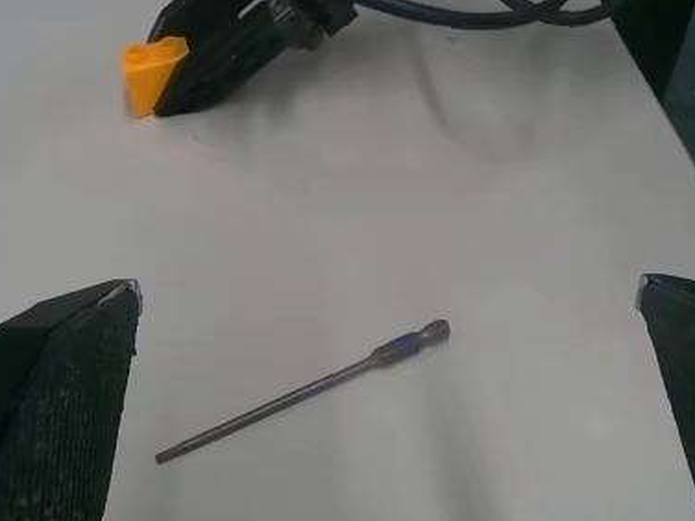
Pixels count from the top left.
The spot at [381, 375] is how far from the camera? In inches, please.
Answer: Its depth is about 9 inches.
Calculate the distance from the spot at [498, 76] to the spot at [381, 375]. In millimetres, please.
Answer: 172 millimetres or so.
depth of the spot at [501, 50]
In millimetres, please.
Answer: It's 348 millimetres away.
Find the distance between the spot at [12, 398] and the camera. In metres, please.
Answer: 0.07 metres, roughly.
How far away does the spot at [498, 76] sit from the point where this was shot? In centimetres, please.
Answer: Approximately 33 centimetres.
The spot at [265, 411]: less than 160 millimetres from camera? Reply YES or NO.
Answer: NO
